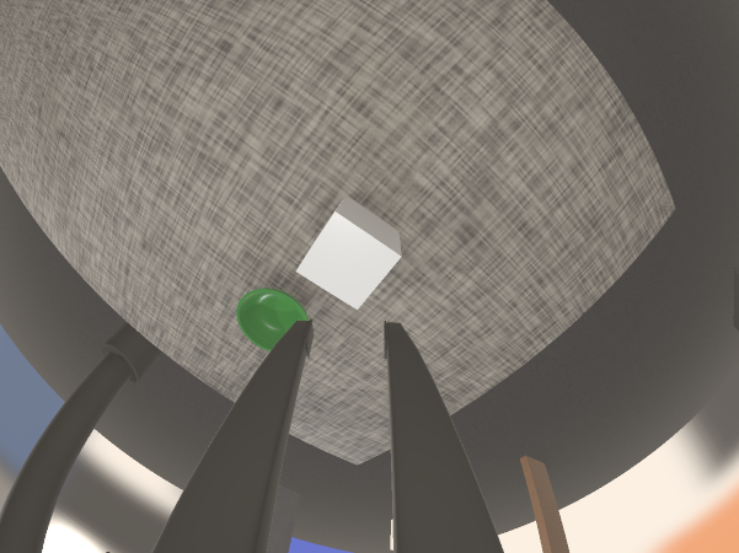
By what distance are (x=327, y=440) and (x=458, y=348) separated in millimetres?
263

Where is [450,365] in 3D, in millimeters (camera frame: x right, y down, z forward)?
(95, 104, 329)

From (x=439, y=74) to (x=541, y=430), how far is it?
2.107m

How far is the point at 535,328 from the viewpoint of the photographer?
0.986 feet

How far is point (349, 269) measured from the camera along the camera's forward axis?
0.711 feet

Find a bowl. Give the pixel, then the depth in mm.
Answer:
(268, 315), 305 mm

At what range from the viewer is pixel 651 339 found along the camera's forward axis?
1.202 metres

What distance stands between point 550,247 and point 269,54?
1.027 ft

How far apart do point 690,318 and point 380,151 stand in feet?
7.630

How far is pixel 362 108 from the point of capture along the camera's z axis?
0.213 metres

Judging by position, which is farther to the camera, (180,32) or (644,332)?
(644,332)

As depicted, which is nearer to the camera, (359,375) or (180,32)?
(180,32)

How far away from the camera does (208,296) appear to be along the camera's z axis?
306 millimetres

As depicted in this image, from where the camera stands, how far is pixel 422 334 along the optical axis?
31.0 cm

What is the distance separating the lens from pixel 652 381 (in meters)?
1.377

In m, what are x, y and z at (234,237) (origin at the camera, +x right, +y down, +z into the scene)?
(-0.133, -0.038, 0.271)

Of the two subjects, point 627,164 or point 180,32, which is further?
point 627,164

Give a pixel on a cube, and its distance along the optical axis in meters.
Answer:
[352,253], 0.211 meters

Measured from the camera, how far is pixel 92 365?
5.395ft
